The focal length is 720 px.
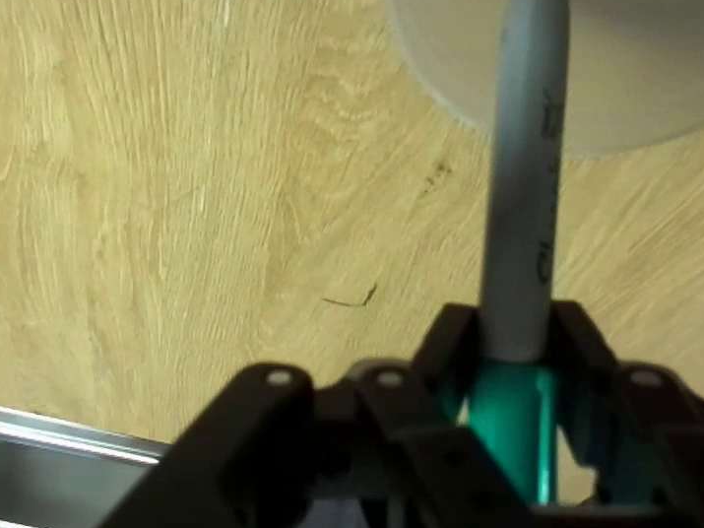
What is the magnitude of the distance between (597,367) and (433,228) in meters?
0.271

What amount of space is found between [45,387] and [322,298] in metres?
0.300

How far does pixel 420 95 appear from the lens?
12.94 inches

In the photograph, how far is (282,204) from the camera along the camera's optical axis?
398 mm

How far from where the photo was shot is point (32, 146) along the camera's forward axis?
0.372 m

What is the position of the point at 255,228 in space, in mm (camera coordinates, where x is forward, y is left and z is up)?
(415, 55, 21)

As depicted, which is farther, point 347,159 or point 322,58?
point 347,159

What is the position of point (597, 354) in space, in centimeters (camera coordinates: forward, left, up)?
(14.0, -4.8, -1.8)

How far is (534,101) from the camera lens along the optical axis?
15.4 cm

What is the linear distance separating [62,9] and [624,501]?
0.291m

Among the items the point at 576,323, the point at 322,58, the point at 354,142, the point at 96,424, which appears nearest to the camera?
the point at 576,323

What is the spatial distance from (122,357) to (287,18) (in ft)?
1.127

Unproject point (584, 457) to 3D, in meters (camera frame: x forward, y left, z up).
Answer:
(0.141, -0.046, -0.038)

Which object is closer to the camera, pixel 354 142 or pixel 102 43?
pixel 102 43

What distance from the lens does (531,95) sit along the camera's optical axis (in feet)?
0.506

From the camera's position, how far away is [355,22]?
29.8cm

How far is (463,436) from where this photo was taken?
10.2 centimetres

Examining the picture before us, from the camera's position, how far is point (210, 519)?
91 millimetres

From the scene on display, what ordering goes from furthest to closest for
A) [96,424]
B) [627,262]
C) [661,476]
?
[96,424], [627,262], [661,476]

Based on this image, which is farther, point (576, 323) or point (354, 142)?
point (354, 142)

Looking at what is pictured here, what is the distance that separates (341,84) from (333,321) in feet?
0.684

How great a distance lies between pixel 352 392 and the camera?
0.393 feet

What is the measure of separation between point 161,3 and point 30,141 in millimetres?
119
